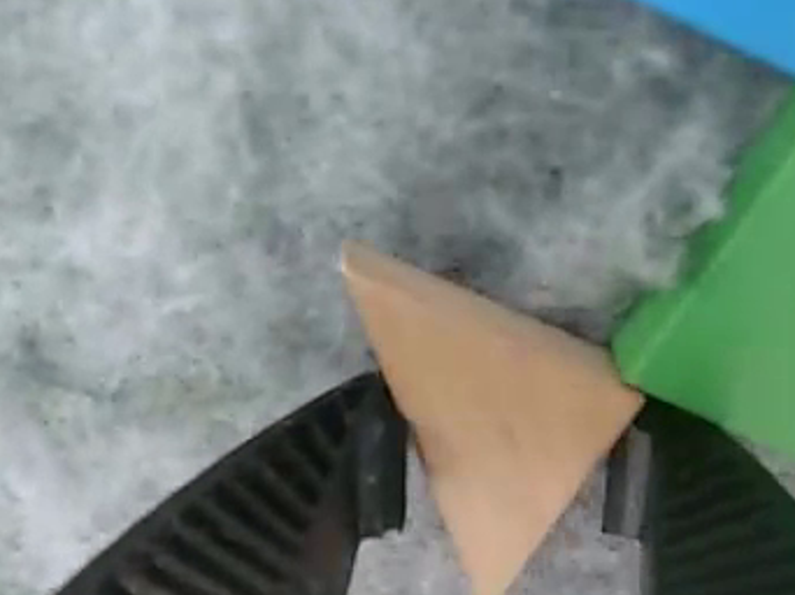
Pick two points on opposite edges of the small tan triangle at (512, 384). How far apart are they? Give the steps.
Actual size ≈ 2.5 cm
Edges: (413, 427), (601, 347)
Apparent size = √((601 - 413)² + (427 - 347)²) = 204 px
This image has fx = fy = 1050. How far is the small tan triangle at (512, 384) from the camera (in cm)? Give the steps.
Distance from the camera = focal length · actual size / apparent size = 1050 · 2.5 / 204 = 12.9 cm
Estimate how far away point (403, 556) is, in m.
0.144
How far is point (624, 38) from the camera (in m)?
0.110
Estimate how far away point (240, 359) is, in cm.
12.9
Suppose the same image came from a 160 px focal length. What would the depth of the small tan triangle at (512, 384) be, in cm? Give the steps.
Distance from the camera = focal length · actual size / apparent size = 160 · 2.5 / 204 = 2.0 cm
